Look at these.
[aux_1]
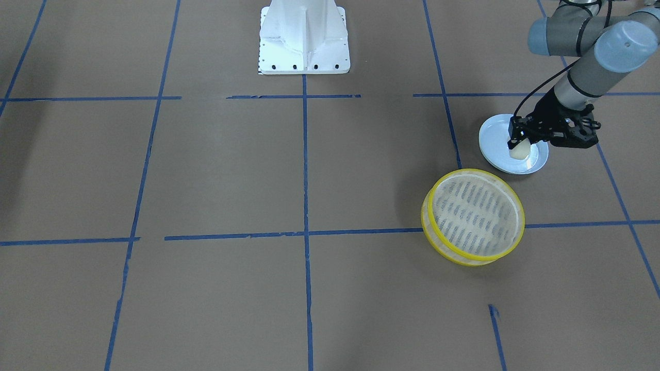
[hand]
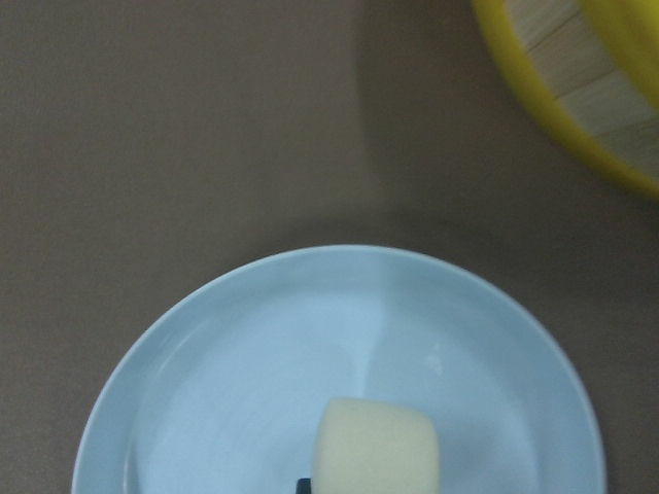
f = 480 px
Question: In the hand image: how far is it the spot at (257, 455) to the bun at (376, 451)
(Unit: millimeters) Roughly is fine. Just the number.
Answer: 96

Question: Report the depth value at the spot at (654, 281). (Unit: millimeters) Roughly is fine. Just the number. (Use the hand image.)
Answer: 197

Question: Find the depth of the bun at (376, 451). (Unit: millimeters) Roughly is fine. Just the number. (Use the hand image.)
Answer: 113

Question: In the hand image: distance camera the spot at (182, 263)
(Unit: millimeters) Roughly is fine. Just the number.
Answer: 190

